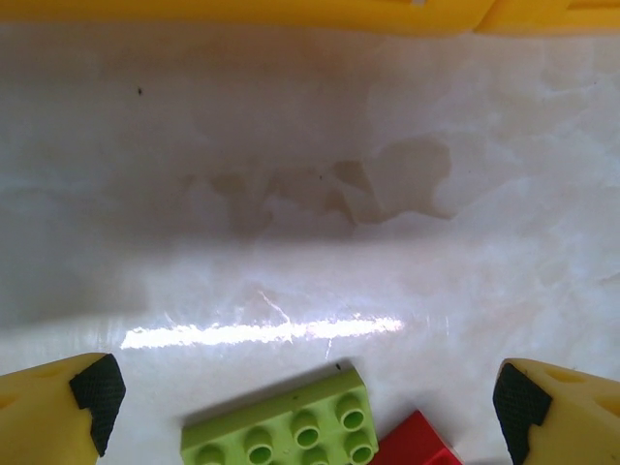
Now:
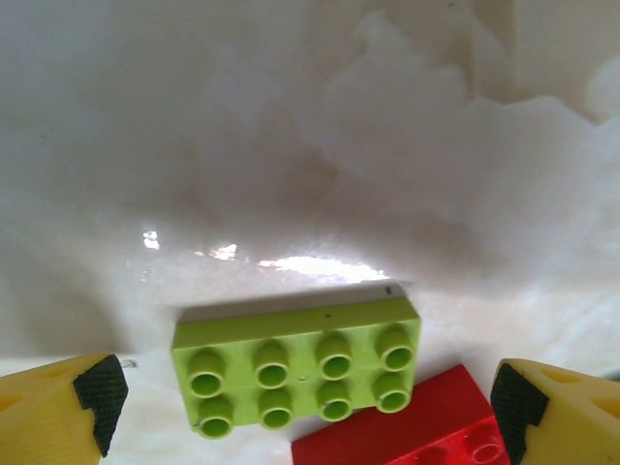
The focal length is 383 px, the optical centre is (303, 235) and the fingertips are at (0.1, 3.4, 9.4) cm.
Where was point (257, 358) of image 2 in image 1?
[247, 443]
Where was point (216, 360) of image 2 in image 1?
[216, 453]
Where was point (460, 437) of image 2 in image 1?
out of view
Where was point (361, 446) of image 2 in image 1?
out of view
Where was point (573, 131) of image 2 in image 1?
[435, 227]
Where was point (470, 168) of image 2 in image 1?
[370, 269]
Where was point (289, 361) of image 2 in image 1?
[271, 441]
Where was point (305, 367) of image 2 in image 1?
[286, 443]
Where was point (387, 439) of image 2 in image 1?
out of view
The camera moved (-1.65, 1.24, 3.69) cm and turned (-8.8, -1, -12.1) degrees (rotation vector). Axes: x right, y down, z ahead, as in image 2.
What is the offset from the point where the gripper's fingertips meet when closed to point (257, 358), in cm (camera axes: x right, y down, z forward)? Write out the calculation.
Match in image 1: (247, 443)
Lens distortion: small
Corrected for the turn = (247, 443) rotated by (8.8, 1, 12.1) degrees = (224, 358)
Shift in x = 224 - 257 = -33 px
Pixels from centre = 224 - 303 = -79 px
Depth = (focal length * move right - pixels from centre * move ahead) / shift = (383 * (-1.65) - (-79) * 3.69) / (-33) = (-631.95 - (-291.51)) / (-33) = -340.44 / (-33) = 10.3 cm
Right of the camera = (x - centre x) * depth / focal length = (257 - 303) * 10.3 / 383 = -1.2 cm
Down from the camera = (y - centre y) * depth / focal length = (358 - 235) * 10.3 / 383 = 3.3 cm
From the fingertips = (right, down, depth) - fingertips = (-1.2, 3.3, 10.3) - (0.1, 3.4, 9.4) = (-1.3, -0.1, 0.9) cm
Between the fingers? maybe
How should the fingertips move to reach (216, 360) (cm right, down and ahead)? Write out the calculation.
Match in image 1: (216, 453)
Lens distortion: small, but the parallax is too slight for a reliable depth
Depth by eye ≈ 9.4 cm
Right of the camera = (x - centre x) * depth / focal length = (216 - 303) * 9.4 / 383 = -2.1 cm
Down from the camera = (y - centre y) * depth / focal length = (360 - 235) * 9.4 / 383 = 3.1 cm
From the fingertips = (right, down, depth) - fingertips = (-2.1, 3.1, 9.4) - (0.1, 3.4, 9.4) = (-2.2, -0.3, 0.0) cm
Between the fingers? maybe
